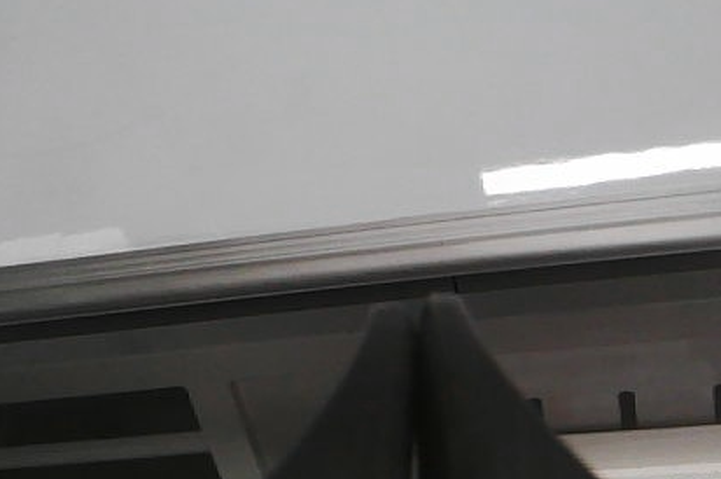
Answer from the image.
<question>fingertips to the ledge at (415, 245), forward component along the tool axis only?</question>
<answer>164 millimetres.</answer>
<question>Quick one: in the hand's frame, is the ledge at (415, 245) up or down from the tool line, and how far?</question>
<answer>Down 70 millimetres.</answer>
